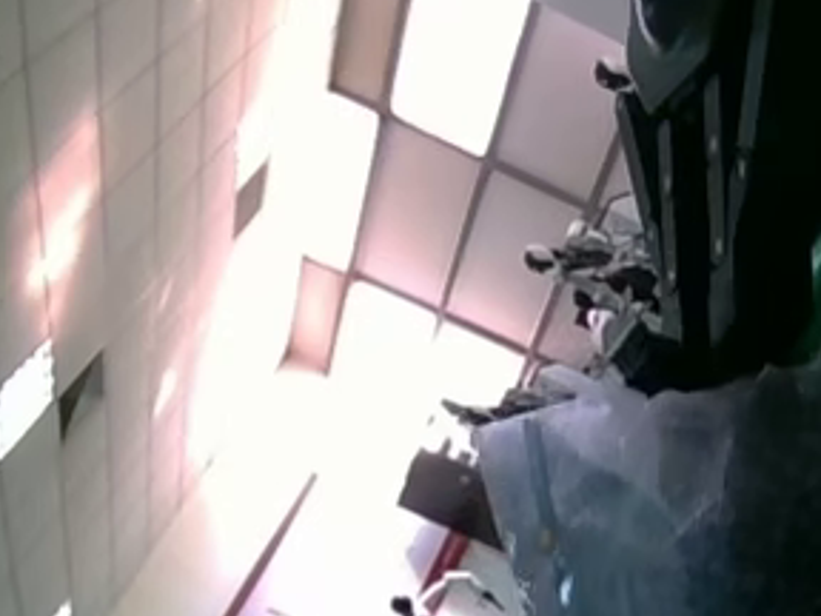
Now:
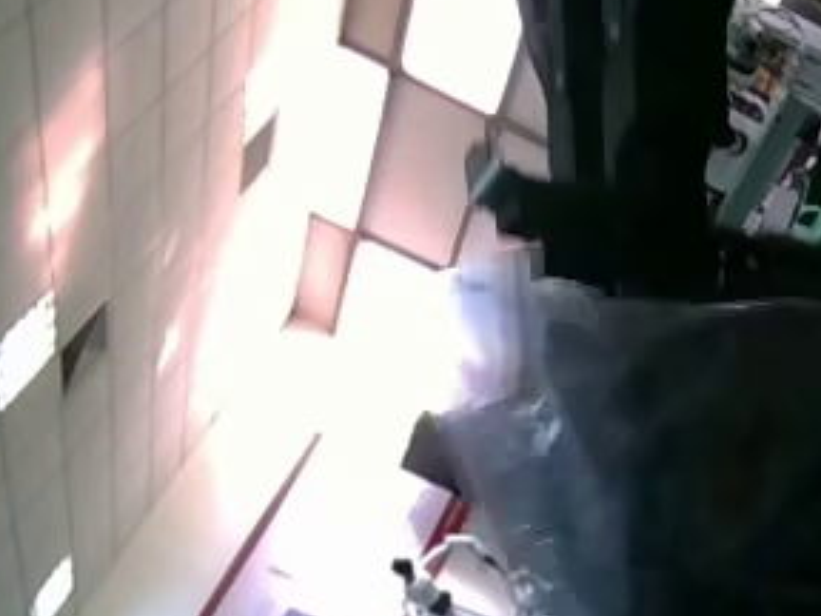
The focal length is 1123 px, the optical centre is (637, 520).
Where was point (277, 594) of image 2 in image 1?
out of view
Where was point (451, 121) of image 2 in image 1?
[442, 162]
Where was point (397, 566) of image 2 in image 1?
[396, 604]
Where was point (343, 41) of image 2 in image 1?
[333, 87]
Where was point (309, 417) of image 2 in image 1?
[305, 458]
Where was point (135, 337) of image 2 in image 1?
[132, 383]
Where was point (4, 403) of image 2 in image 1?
[3, 452]
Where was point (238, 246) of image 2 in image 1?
[232, 291]
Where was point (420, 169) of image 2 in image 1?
[411, 211]
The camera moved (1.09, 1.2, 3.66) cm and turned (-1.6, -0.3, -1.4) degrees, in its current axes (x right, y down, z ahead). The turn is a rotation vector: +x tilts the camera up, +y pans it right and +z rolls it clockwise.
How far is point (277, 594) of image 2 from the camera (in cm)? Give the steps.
Same point in image 1: out of view, so can't triangulate
Depth by eye ≈ 811.3 cm
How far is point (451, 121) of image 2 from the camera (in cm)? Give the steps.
Same point in image 1: (442, 162)
Lens distortion: small
With the camera's turn undone = (442, 162) rotated by (1.6, 0.3, 1.4) degrees = (456, 123)
Shift in x = 456 − 451 = 5 px, too small to triangulate
Depth by eye ≈ 806.6 cm
